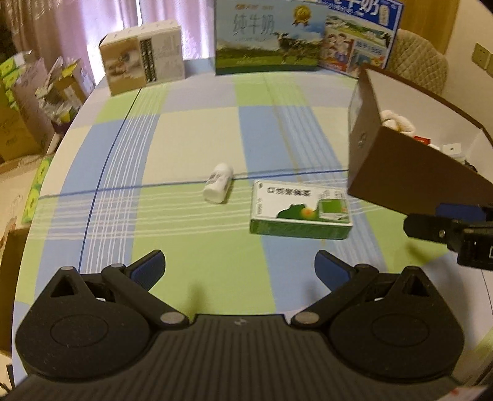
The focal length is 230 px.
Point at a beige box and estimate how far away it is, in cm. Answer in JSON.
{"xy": [143, 57], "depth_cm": 39.4}
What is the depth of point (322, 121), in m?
0.394
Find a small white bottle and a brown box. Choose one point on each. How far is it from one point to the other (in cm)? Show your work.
Small white bottle: pixel (217, 182), depth ≈ 27.0 cm
Brown box: pixel (409, 172), depth ≈ 22.2 cm
Offset in the image plane ≈ 23.2 cm
Depth offset = 27.0 - 22.2 = 4.8 cm
Total distance = √(offset in the image plane² + depth offset²) = √(23.2² + 4.8²) = 23.7 cm
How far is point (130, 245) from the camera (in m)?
0.241
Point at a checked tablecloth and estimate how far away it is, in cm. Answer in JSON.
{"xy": [191, 132], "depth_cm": 36.0}
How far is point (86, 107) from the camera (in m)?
0.415
